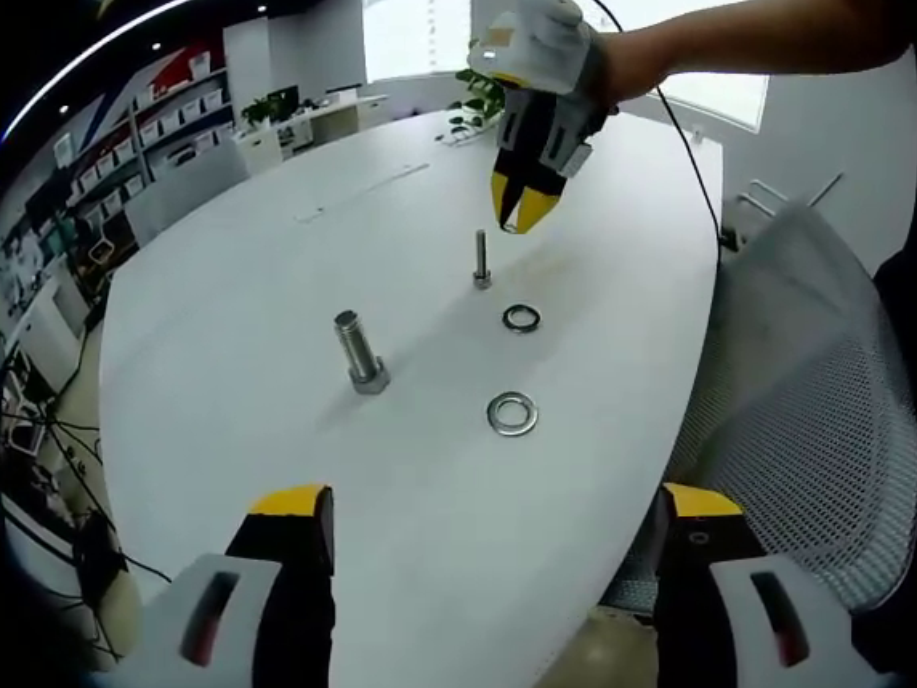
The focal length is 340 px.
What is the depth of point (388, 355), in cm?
28.0
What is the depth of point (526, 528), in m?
0.183
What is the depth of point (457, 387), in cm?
25.7
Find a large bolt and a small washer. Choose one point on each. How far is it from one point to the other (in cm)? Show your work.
Large bolt: pixel (367, 372), depth ≈ 24.3 cm
Small washer: pixel (507, 400), depth ≈ 24.8 cm
Difference across the image ≈ 10.6 cm
Depth difference = 24.8 − 24.3 = 0.5 cm
Total distance = √(difference across the image² + depth difference²) = √(10.6² + 0.5²) = 10.6 cm
